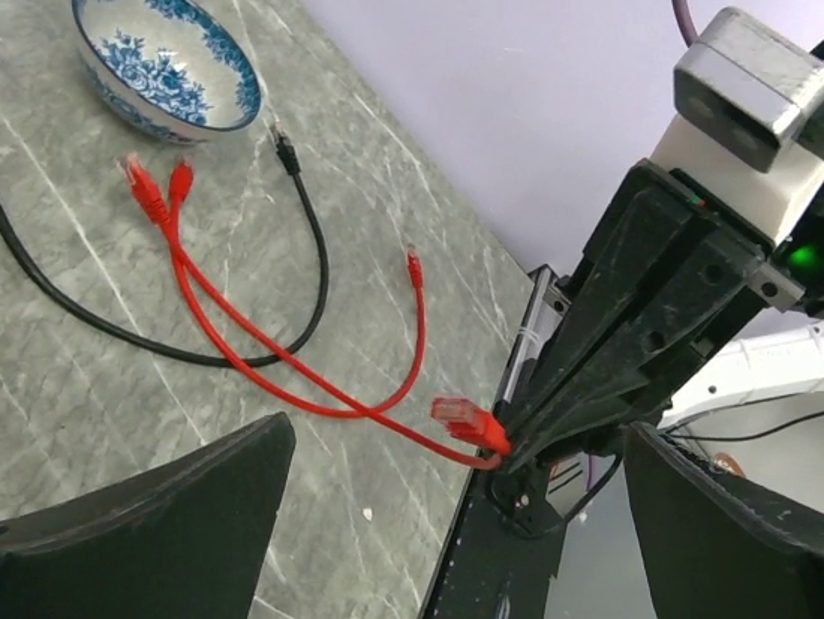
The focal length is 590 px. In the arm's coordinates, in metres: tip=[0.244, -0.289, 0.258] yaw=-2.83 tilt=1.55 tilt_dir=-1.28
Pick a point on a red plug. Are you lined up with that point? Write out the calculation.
Red plug: at (474, 426)
Where the gripper would land, going straight down: (114, 610)
Offset right in the image ≈ 0.026 m
Offset up in the image ≈ 0.022 m
Image right, in the arm's axes = (cos(yaw), sin(yaw)) = (cos(-2.83), sin(-2.83)) = (-0.952, -0.307)
Image up, in the arm's axes = (-sin(yaw), cos(yaw)) = (0.307, -0.952)
Move = offset right × image right + offset up × image up = 0.026 × (-0.952, -0.307) + 0.022 × (0.307, -0.952) = (-0.018, -0.029) m
Goal = tip + move = (0.244, -0.289) + (-0.018, -0.029) = (0.226, -0.318) m
Distance to move = √((-0.018)² + (-0.029)²) = 0.034 m
Lined up (within 0.02 m)? 0.034 ≥ 0.02, so no
